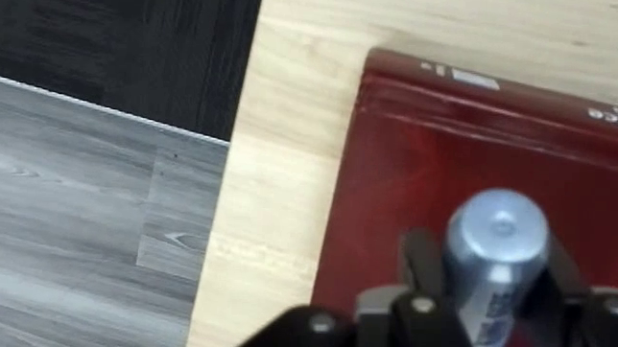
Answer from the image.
Work out how far pixel column 474, row 19 is from the camera's viewpoint.
a) 16 centimetres
b) 39 centimetres
c) 25 centimetres
d) 60 centimetres
Answer: c)
Work out how far pixel column 74, row 229 is from the camera's viewpoint.
a) 59 centimetres
b) 128 centimetres
c) 27 centimetres
Answer: b)
Work out how far pixel column 490, row 341 is from the camera's viewpoint.
a) 11 centimetres
b) 16 centimetres
Answer: b)
Work out how far pixel column 42, row 163 is from the camera's viewpoint.
a) 73 centimetres
b) 215 centimetres
c) 125 centimetres
Answer: c)
